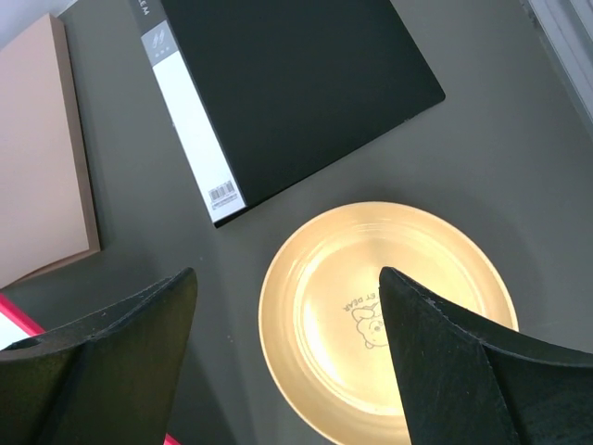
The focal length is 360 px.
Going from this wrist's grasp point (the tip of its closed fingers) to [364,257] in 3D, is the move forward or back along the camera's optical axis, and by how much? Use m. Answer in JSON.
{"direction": "forward", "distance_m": 0.157}

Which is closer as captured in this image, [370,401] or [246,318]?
[370,401]

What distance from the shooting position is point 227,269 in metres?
0.364

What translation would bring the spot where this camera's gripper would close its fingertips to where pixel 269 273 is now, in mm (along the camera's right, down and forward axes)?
(-20, 21, 161)

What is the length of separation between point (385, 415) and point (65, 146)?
44.9 centimetres

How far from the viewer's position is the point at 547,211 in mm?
270

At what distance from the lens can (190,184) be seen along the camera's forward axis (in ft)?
1.262

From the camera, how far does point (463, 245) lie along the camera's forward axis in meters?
0.267

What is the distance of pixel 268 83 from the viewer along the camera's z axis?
348 mm

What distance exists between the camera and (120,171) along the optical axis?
420 mm

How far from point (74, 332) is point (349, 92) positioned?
29.8cm

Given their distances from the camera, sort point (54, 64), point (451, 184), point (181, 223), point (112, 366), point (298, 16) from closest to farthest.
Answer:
point (112, 366)
point (451, 184)
point (298, 16)
point (181, 223)
point (54, 64)

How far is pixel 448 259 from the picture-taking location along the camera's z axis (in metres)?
0.279

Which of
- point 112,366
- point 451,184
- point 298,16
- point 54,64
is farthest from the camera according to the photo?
point 54,64

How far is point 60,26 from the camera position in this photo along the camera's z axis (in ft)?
1.504

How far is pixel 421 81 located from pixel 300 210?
152 mm

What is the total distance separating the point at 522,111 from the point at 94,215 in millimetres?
444

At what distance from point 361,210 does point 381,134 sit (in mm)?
73

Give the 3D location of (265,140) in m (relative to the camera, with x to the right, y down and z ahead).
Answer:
(-0.029, -0.081, 0.345)

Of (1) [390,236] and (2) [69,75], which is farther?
(2) [69,75]

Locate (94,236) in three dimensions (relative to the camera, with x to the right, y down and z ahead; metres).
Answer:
(-0.233, 0.013, 0.415)

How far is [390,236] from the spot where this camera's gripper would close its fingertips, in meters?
0.169

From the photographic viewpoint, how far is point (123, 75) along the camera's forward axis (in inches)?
16.75

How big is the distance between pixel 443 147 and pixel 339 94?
0.337ft

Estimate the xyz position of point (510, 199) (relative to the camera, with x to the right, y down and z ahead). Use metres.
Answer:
(0.166, -0.020, 0.279)

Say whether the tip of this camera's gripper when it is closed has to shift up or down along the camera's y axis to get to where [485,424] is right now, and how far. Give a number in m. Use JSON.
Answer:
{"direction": "down", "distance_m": 0.018}

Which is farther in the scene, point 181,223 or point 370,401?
point 181,223
